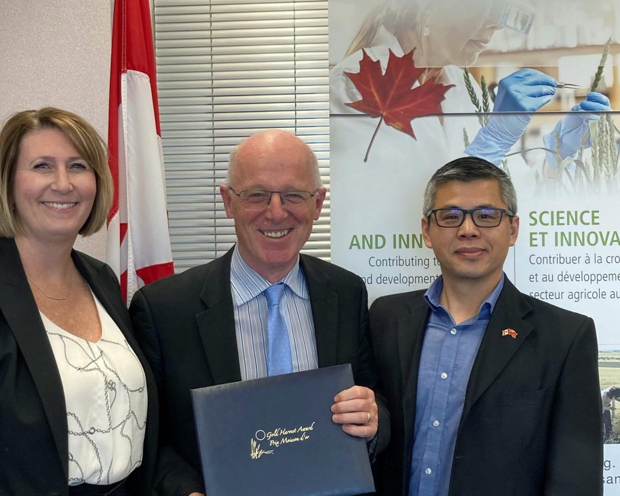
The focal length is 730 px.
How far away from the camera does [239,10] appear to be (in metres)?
3.98

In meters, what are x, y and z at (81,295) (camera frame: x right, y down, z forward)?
(-0.64, 0.13, 2.04)

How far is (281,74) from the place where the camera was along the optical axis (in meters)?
3.97

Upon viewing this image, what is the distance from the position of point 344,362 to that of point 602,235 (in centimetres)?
137

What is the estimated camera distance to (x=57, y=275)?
78.0 inches

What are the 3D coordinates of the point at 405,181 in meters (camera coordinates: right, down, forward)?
(0.38, -0.27, 2.96)

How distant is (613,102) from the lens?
293cm

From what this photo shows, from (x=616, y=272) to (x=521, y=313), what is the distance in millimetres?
920

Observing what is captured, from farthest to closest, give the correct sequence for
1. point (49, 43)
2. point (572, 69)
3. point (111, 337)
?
point (49, 43) > point (572, 69) > point (111, 337)

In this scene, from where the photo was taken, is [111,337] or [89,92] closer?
[111,337]

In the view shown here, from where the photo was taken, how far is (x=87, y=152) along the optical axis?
1981mm

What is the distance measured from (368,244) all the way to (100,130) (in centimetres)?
146

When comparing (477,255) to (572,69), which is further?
(572,69)

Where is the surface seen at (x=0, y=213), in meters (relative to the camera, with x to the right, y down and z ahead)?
(-0.80, -0.09, 1.87)

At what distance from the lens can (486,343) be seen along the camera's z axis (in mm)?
2183

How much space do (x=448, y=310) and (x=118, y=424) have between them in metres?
1.08

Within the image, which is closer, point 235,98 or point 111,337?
point 111,337

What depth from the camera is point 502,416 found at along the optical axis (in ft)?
6.97

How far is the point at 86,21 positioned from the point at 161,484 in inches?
94.5

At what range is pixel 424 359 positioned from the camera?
7.47ft

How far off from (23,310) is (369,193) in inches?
61.9

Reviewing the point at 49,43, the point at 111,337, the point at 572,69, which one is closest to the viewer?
the point at 111,337

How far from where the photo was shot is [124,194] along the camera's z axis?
10.2ft
